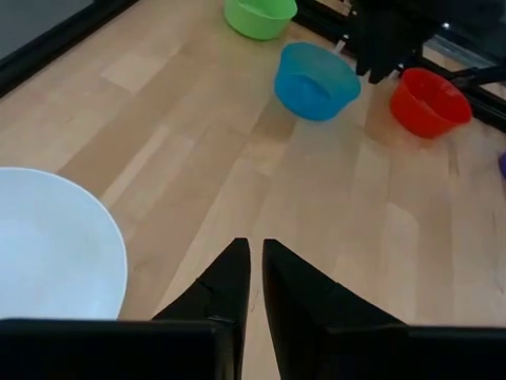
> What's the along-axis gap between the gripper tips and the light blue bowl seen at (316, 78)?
40.0 centimeters
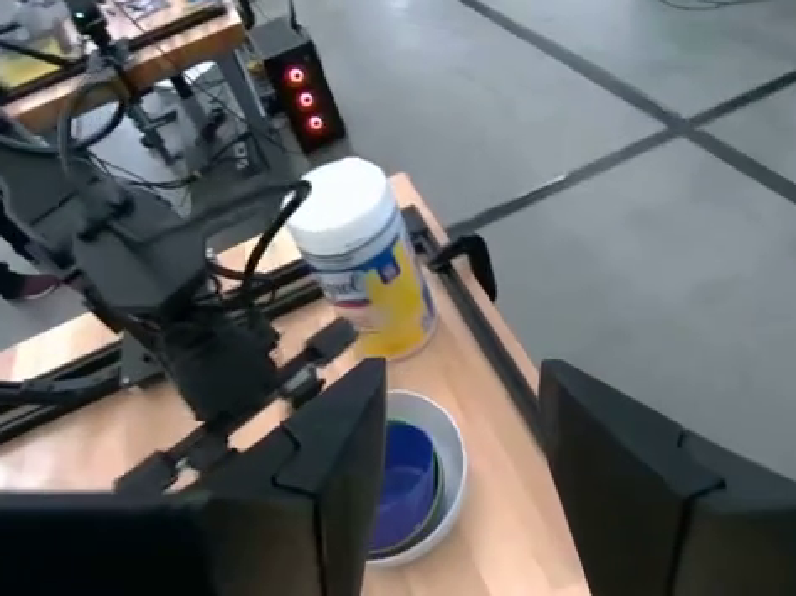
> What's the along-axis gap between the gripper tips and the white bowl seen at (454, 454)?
31.5 centimeters
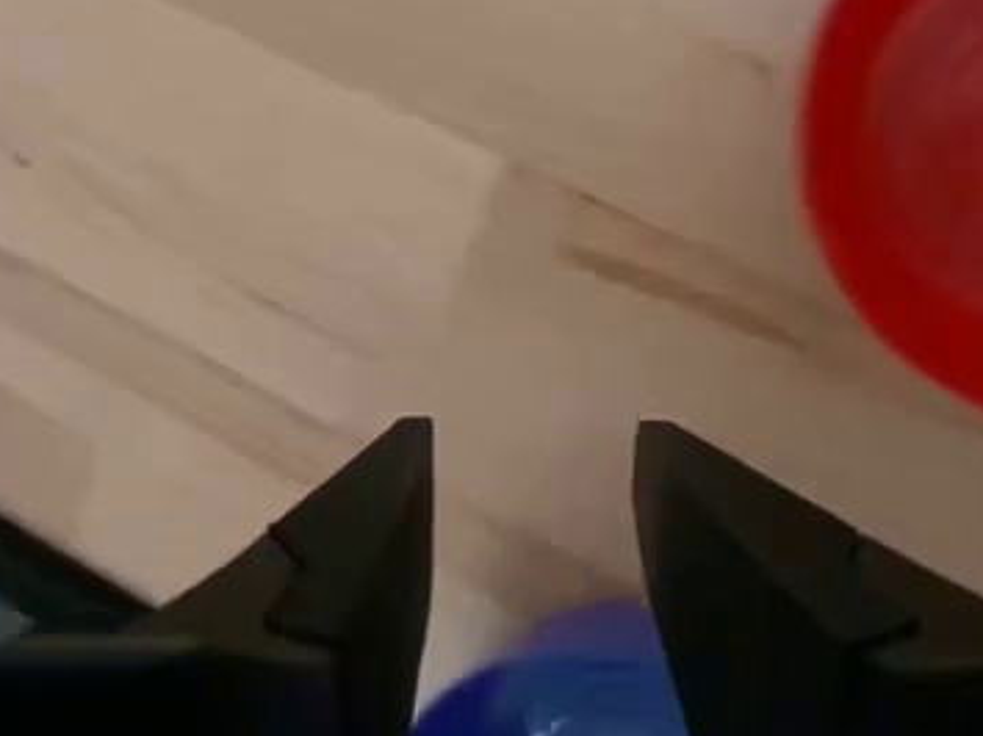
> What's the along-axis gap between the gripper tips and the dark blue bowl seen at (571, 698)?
10.3 centimeters
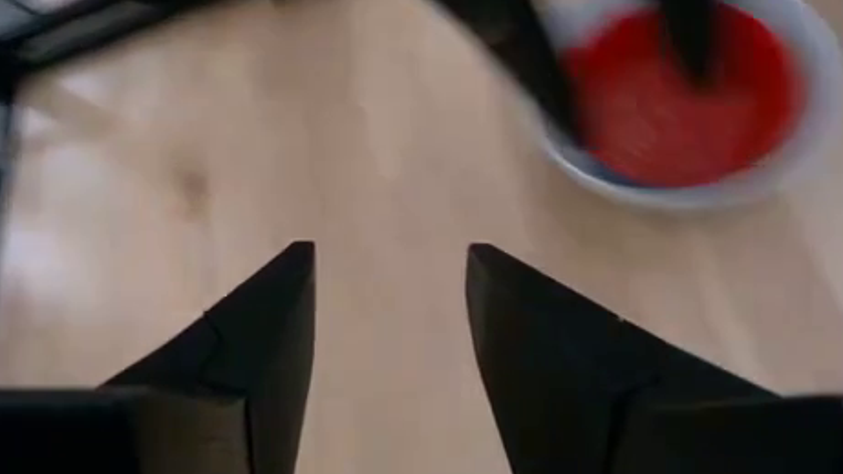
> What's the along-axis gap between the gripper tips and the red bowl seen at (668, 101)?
26.3 centimeters
